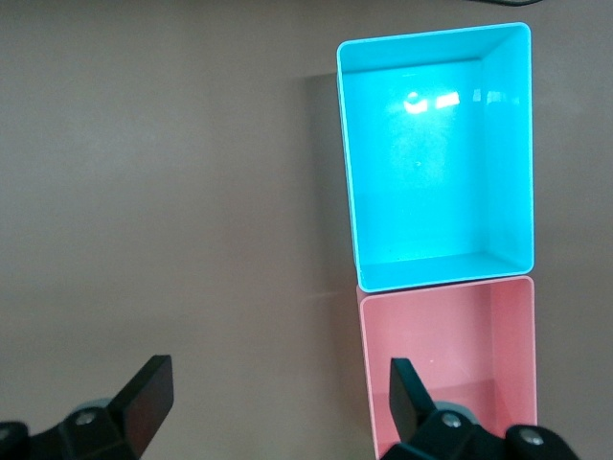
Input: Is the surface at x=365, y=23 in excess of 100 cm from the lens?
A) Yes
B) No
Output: B)
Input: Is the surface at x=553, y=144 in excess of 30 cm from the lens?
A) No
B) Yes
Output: B)
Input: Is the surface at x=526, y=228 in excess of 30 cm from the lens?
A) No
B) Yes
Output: B)
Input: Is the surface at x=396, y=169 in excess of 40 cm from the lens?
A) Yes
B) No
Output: A)
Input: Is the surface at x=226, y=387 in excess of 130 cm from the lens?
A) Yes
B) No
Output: B)
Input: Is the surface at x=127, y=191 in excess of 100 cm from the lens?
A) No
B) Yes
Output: A)
